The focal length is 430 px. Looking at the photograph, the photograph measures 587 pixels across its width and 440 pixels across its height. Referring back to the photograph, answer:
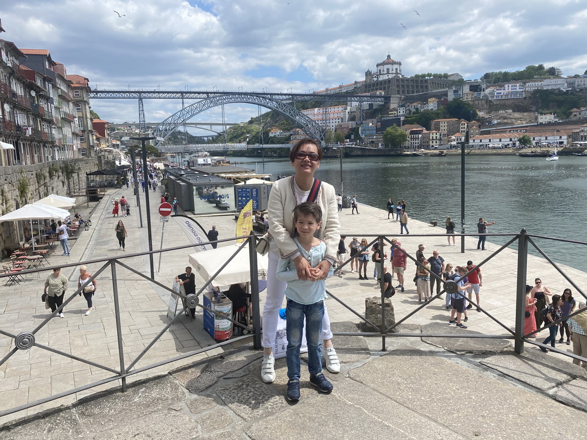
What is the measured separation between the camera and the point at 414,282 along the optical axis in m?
13.1

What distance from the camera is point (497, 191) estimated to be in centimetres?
5250

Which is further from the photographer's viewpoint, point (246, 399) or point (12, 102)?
point (12, 102)

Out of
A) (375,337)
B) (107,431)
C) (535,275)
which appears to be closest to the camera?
(107,431)

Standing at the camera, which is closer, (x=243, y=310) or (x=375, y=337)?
(x=375, y=337)

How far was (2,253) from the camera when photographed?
55.9ft

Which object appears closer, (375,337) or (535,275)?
(375,337)

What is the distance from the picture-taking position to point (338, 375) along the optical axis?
3535 millimetres

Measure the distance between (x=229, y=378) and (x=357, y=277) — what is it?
10941 millimetres

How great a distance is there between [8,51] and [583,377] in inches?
1525

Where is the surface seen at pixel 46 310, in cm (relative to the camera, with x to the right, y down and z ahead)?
(-557, 204, 962)

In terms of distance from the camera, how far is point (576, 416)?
9.54 ft

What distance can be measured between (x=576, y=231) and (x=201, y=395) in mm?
32765

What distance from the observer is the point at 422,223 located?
27.5 metres

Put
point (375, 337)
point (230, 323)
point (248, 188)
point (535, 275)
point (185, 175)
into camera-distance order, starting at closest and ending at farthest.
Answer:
point (375, 337) → point (230, 323) → point (535, 275) → point (248, 188) → point (185, 175)

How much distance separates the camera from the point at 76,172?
43.8 m

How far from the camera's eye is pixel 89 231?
76.2 feet

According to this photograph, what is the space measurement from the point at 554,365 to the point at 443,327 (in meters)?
1.18

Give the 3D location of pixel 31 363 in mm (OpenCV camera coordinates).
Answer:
(-3785, 2077, 6172)

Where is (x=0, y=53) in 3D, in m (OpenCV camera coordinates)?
(-19.23, -10.94, 28.03)

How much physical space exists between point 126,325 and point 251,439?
6.12 metres

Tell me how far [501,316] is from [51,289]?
33.9 feet

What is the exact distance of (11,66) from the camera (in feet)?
101
